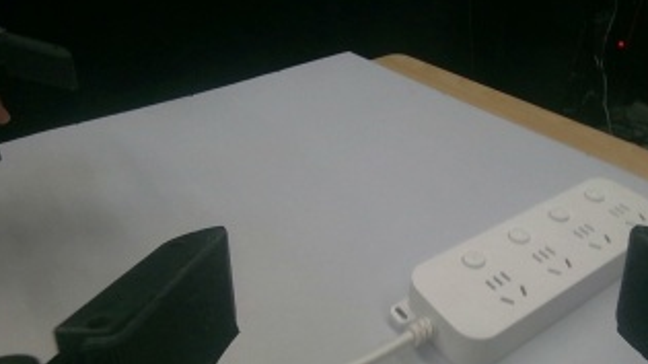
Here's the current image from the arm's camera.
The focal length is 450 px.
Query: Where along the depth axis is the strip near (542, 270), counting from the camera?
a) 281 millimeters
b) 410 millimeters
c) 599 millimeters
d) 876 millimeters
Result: a) 281 millimeters
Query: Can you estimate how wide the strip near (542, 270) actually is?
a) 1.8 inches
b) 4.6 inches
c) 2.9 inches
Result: c) 2.9 inches
